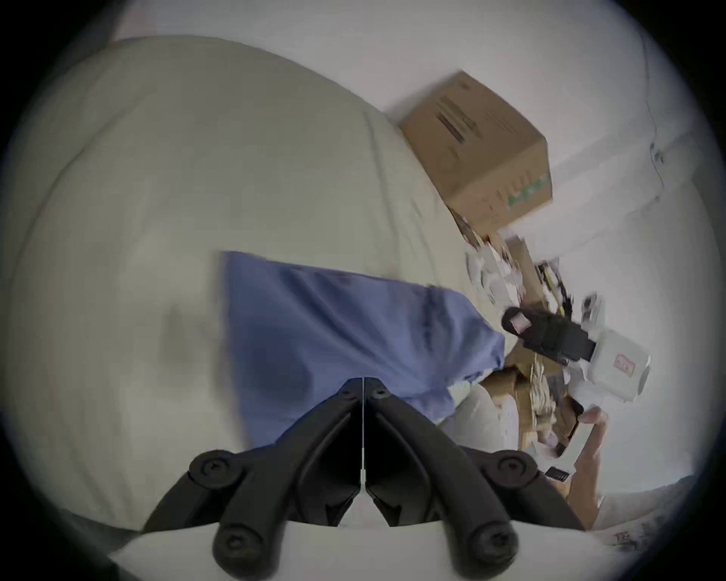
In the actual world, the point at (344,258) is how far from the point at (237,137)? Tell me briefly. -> Straight line: 23.0 cm.
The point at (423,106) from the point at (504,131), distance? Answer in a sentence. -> It's about 48.2 cm.
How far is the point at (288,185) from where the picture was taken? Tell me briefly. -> About 23.9 cm from the camera.
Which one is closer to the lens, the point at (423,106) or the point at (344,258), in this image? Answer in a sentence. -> The point at (344,258) sits closer.
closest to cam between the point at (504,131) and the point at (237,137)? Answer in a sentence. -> I'd say the point at (237,137).
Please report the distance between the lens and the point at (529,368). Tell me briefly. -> Roughly 90.6 cm.
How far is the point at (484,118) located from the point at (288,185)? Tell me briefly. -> 88.5 cm or so.
